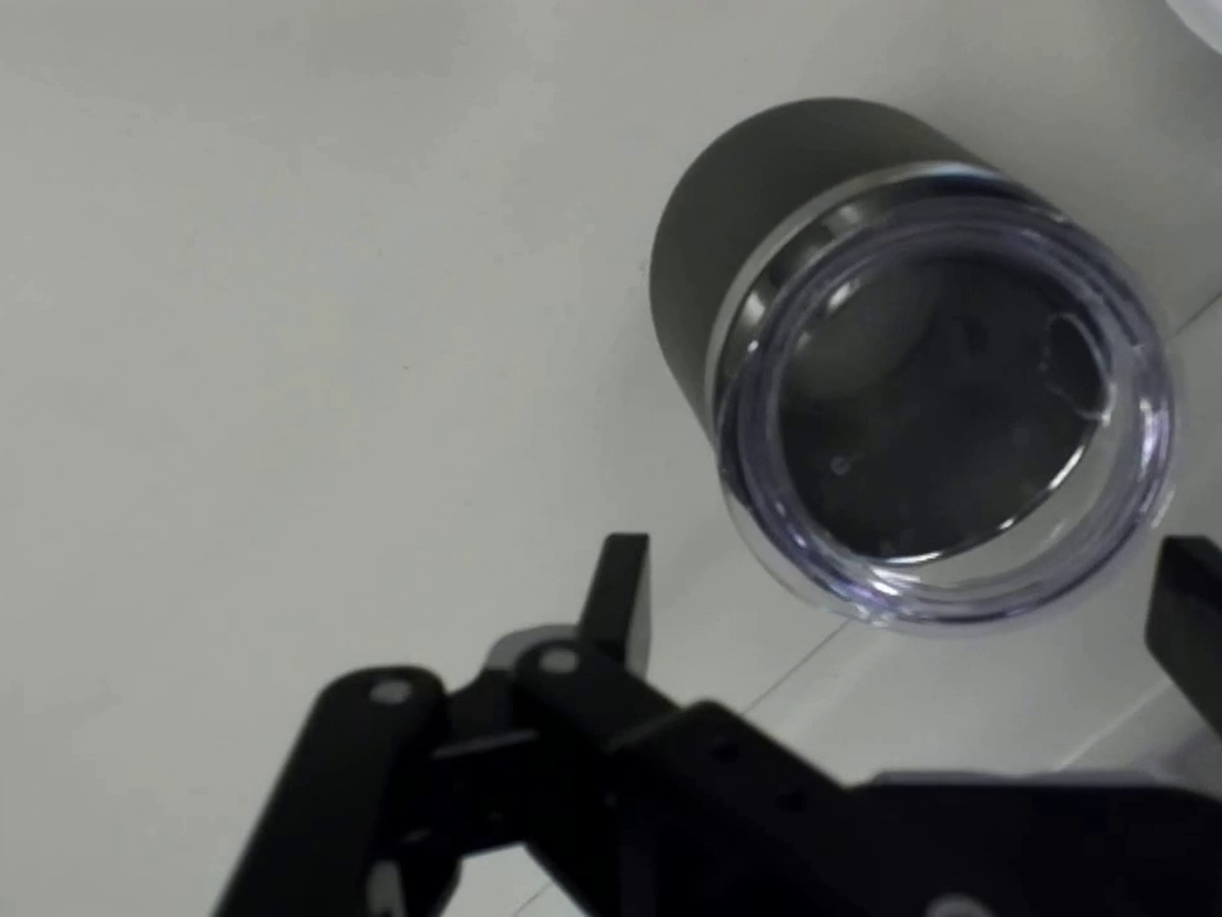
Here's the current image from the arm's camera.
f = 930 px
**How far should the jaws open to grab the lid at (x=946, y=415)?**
I'd say 84 millimeters.

